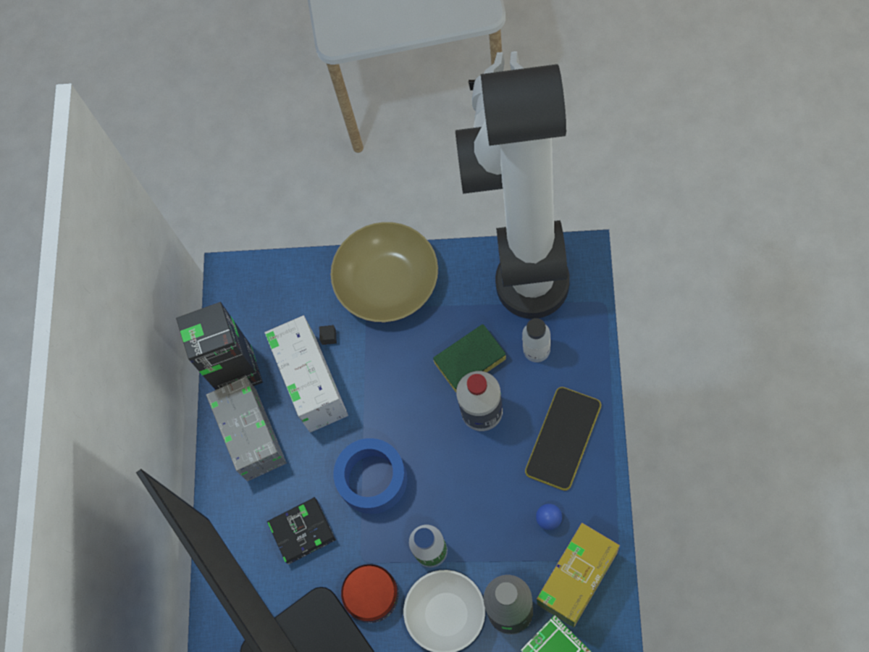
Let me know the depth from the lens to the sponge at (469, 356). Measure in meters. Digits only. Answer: 1.97
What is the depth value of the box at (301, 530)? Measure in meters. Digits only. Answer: 1.90
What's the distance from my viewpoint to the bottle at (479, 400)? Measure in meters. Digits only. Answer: 1.85
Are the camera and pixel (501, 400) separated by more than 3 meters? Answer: no
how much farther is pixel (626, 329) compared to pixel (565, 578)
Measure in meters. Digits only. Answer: 1.19
